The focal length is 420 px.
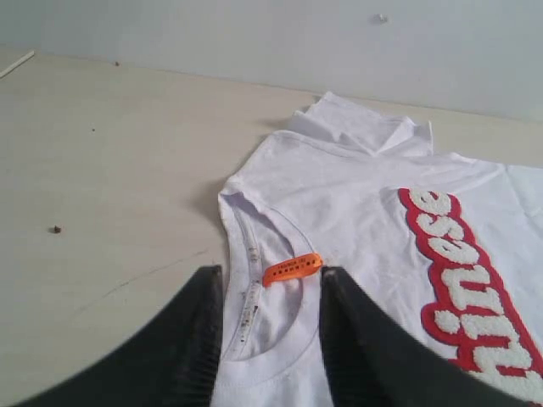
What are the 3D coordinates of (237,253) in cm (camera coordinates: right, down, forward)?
(-2.9, 6.0, 36.3)

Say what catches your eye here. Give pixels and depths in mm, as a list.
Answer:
- orange tag (293, 269): 336 mm
- logo (471, 280): 370 mm

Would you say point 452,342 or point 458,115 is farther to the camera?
point 458,115

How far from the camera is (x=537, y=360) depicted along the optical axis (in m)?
0.313

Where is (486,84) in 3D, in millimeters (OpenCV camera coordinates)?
(344, -160, 670)

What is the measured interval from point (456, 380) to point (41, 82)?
0.639 metres

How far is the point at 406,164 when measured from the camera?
20.57 inches

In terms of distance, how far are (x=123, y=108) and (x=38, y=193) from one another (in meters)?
0.194

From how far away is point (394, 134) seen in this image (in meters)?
0.584

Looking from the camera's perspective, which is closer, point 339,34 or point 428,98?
point 339,34

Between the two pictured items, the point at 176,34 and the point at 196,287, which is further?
the point at 176,34

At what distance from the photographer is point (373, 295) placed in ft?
1.126

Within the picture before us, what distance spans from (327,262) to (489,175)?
0.948 feet

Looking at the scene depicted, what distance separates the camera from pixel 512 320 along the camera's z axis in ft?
1.120

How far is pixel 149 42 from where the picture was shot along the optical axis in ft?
2.120

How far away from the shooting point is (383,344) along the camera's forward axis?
0.253ft

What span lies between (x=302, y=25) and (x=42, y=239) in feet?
1.504

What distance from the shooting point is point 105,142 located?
1.581 ft
